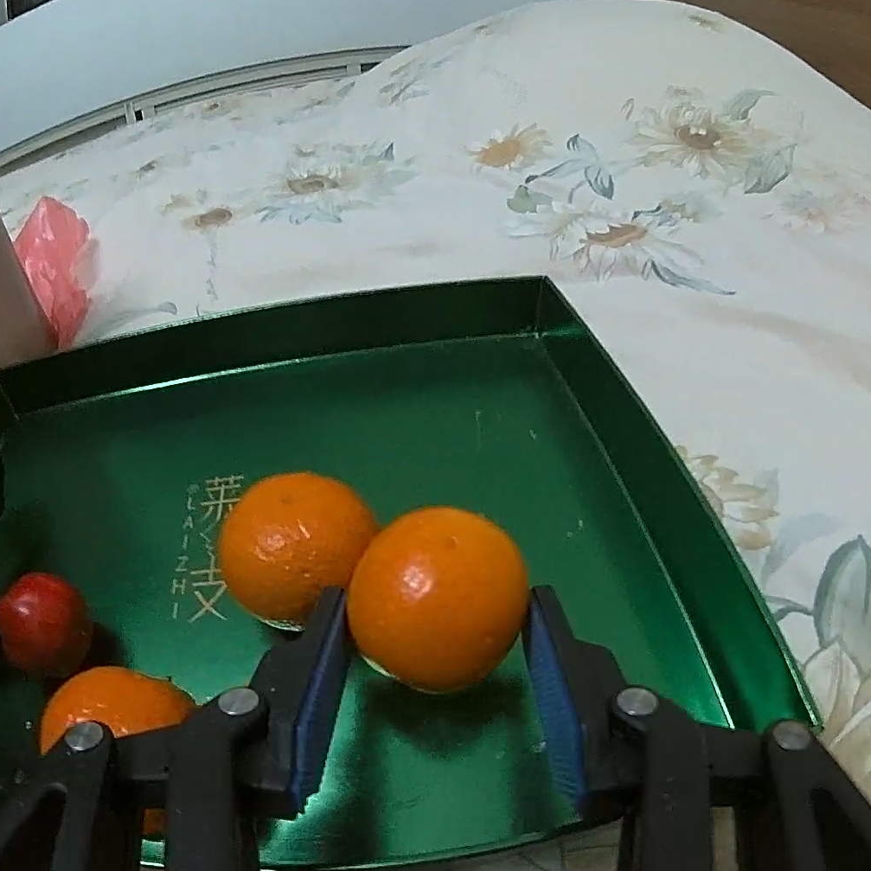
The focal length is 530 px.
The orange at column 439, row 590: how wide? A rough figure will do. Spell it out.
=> Four centimetres.
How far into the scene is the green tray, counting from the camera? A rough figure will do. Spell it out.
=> Twenty-two centimetres.
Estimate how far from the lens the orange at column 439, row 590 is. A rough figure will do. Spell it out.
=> Ten centimetres.
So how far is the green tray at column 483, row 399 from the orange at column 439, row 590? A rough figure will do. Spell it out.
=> Thirteen centimetres.
